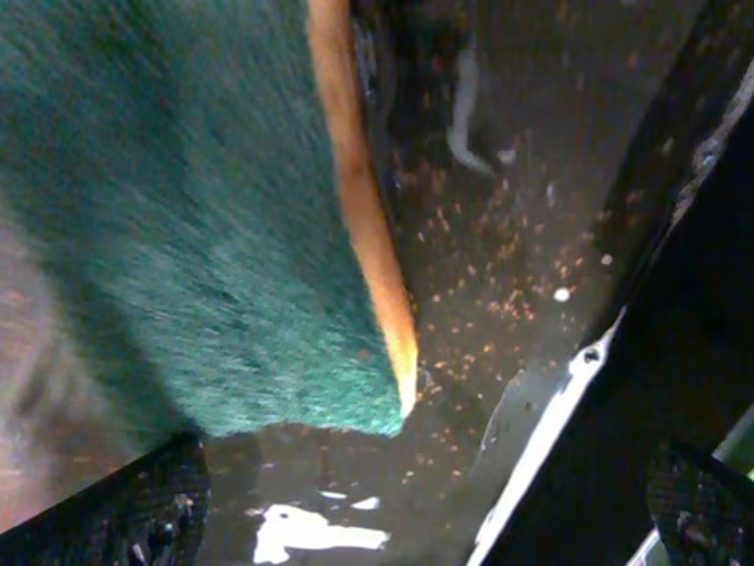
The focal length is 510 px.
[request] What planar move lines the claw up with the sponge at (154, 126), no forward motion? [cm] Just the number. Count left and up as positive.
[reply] (+4.3, +5.9)
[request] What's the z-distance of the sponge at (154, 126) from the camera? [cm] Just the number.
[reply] 8.2
